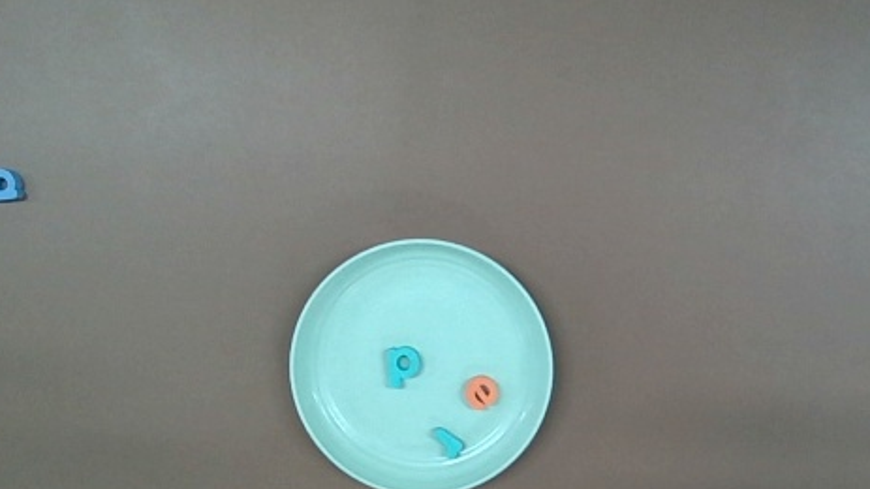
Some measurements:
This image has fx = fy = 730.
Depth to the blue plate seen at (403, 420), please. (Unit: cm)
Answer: 57.6
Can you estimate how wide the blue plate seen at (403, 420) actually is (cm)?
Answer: 19.8
